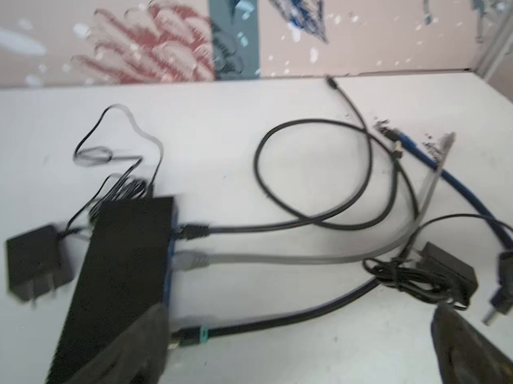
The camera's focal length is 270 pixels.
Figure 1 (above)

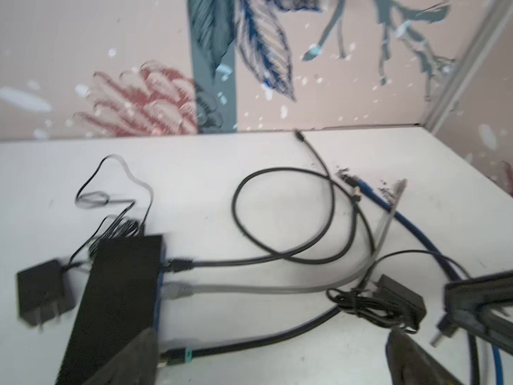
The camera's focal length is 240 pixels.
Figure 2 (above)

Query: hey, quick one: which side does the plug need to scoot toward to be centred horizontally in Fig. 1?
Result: Right.
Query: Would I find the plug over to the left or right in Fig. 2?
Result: Left.
